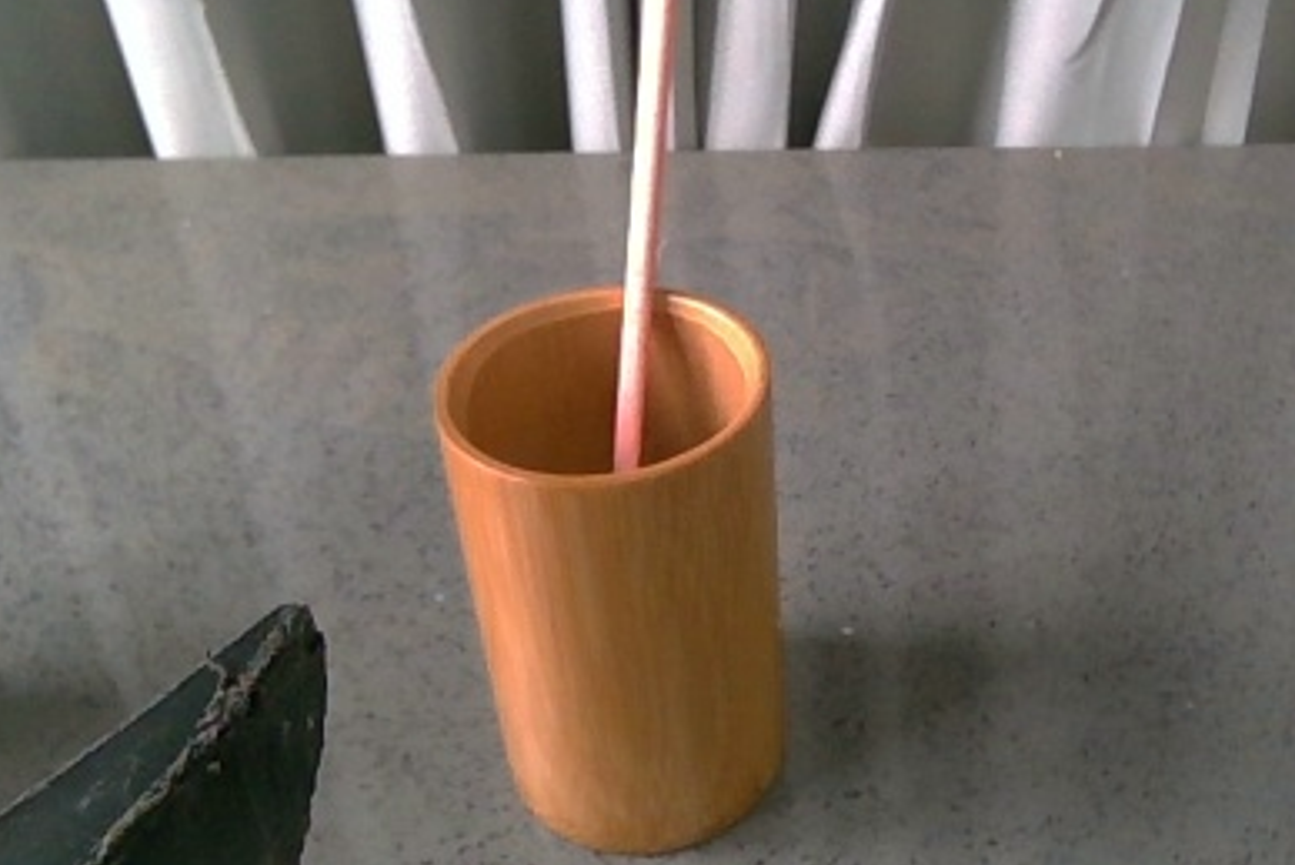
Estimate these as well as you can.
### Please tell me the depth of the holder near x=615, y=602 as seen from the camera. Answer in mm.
304 millimetres

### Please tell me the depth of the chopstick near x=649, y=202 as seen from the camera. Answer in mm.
340 millimetres

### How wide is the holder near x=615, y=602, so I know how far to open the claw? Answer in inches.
2.9 inches

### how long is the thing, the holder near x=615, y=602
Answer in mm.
149 millimetres

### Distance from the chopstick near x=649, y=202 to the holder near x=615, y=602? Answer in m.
0.102 metres

